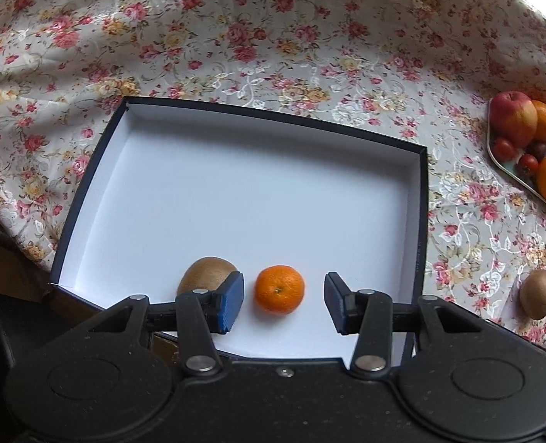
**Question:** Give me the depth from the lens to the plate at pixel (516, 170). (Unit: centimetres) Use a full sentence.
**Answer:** Along the camera's viewing axis, the plate at pixel (516, 170) is 28 cm out.

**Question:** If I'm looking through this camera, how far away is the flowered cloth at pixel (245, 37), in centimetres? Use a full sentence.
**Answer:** The distance between the lens and the flowered cloth at pixel (245, 37) is 32 cm.

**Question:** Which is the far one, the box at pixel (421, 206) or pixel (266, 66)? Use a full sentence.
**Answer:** Looking at the box at pixel (421, 206) and pixel (266, 66), the one further back is pixel (266, 66).

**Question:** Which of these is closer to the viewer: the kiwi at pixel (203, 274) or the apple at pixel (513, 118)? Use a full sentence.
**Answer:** Comparing the kiwi at pixel (203, 274) with the apple at pixel (513, 118), the nearer to the camera is the kiwi.

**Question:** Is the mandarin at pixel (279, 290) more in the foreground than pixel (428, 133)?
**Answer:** yes

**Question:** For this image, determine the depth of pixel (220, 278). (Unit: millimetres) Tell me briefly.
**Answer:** The distance between the lens and pixel (220, 278) is 210 mm.

